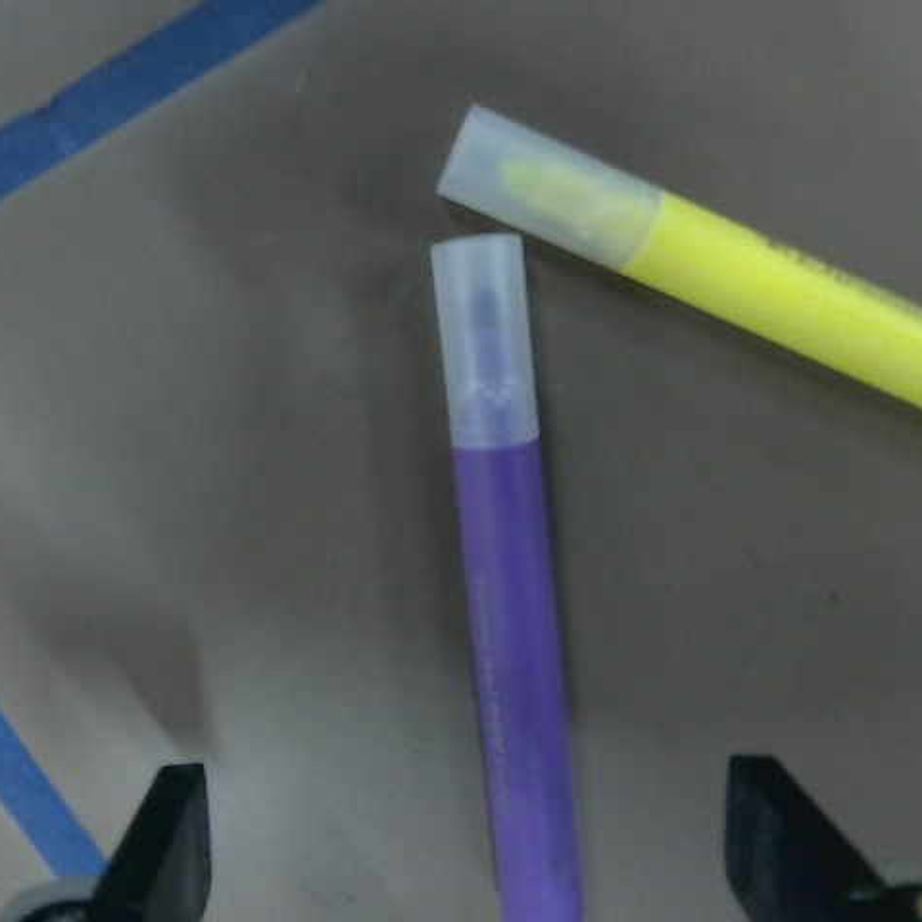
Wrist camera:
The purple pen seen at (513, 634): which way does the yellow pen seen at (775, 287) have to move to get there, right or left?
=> left
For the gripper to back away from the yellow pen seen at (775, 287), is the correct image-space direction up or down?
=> down
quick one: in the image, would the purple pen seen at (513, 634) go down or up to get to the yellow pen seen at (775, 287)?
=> up
